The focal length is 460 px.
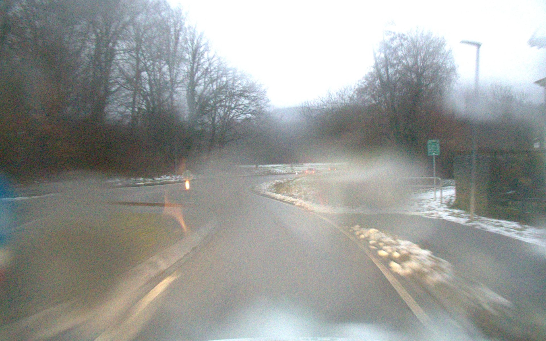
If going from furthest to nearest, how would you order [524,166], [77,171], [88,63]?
[88,63] → [77,171] → [524,166]

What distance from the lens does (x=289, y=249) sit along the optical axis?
9.02m

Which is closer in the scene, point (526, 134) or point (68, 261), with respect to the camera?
point (68, 261)

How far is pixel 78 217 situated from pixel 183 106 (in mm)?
64094

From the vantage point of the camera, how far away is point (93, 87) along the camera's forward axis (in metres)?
37.0

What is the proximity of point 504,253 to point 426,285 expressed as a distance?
111 inches

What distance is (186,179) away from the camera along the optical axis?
27.9m

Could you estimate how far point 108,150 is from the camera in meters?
44.3

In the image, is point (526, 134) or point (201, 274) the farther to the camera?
point (526, 134)

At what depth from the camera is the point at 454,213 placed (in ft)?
50.1

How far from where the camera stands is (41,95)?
3010cm

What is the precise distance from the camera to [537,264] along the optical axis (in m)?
7.37

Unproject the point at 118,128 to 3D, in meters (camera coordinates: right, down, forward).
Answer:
(-16.85, -3.96, 48.67)

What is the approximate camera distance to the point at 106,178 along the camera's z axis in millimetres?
39827

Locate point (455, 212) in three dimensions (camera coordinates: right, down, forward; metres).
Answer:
(6.20, 1.48, 15.95)

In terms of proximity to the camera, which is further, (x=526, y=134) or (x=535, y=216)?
(x=526, y=134)

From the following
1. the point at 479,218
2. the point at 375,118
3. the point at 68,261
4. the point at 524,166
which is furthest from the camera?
the point at 375,118

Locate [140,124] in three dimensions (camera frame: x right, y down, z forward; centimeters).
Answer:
(-1430, -437, 4798)

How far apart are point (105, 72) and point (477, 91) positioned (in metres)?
36.9

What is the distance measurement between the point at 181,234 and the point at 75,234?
6.94 ft

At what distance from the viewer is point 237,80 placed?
238ft

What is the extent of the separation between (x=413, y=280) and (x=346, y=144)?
42.7 metres

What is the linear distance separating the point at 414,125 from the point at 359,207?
1501 centimetres
